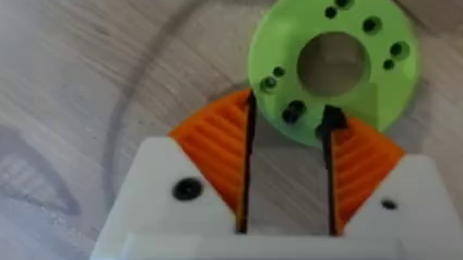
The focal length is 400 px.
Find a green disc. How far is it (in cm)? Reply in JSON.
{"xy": [388, 84], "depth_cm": 20.5}
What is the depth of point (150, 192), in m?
0.14
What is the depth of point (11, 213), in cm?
24.8
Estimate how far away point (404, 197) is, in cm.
14.6
